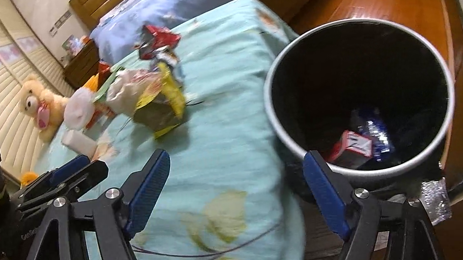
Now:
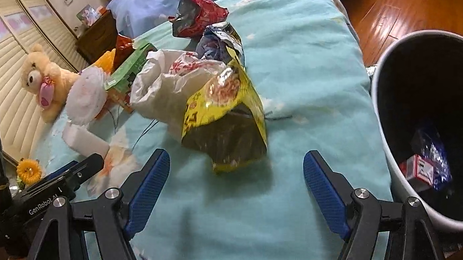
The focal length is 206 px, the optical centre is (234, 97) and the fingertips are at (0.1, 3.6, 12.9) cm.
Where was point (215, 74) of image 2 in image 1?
[155, 80]
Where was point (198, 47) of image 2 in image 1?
[149, 66]
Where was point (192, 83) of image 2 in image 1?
[142, 87]
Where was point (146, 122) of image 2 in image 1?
[122, 122]
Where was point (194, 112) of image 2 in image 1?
[140, 102]
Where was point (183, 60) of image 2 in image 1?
[138, 74]
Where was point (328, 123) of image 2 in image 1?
[225, 102]
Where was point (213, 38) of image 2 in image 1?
[157, 58]
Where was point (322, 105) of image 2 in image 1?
[221, 91]
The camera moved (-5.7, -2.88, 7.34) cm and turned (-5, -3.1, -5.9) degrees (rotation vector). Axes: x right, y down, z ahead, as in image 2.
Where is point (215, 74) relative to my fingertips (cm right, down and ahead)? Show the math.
Same point in image 1: (155, 80)
Lens distortion: too large to triangulate
Depth ≈ 12.8 cm
Right of the camera = (x − centre x) × depth / focal length = (215 − 234) × 12.8 / 206 = -1.2 cm
Down from the camera = (y − centre y) × depth / focal length = (74 − 97) × 12.8 / 206 = -1.4 cm
From the fingertips = (right, down, depth) − fingertips = (-1.2, -1.4, 12.8) − (0.1, 3.6, 12.9) = (-1.3, -5.0, -0.1) cm
Would the fingertips close on that exact spot? no
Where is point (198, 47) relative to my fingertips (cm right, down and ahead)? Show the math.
Same point in image 1: (149, 66)
Lens distortion: too large to triangulate
Depth ≈ 16.9 cm
Right of the camera ≈ -3.1 cm
Down from the camera ≈ -4.3 cm
From the fingertips = (right, down, depth) − fingertips = (-3.1, -4.3, 16.9) − (0.1, 3.6, 12.9) = (-3.2, -7.9, 4.0) cm
Would the fingertips close on that exact spot? no
